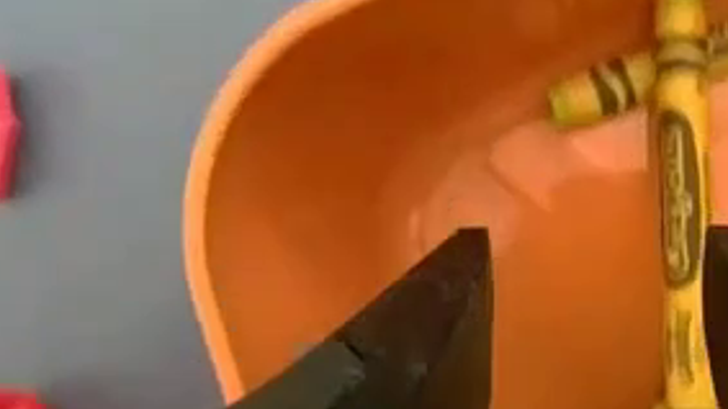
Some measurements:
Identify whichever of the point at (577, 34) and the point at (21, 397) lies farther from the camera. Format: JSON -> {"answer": "point at (21, 397)"}
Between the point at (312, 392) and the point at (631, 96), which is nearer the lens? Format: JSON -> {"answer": "point at (312, 392)"}
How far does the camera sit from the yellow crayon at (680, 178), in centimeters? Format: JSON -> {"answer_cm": 13.4}
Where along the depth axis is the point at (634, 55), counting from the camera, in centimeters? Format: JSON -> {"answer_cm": 14.3}
